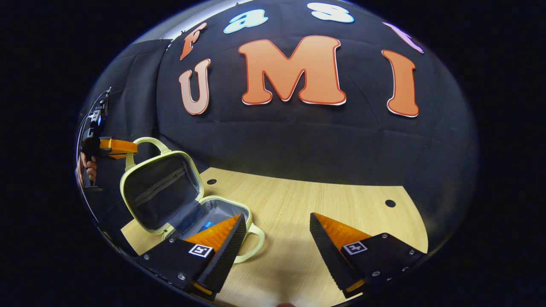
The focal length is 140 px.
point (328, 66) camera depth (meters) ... 0.31
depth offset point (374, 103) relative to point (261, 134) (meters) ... -0.21
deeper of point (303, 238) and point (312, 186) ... point (312, 186)
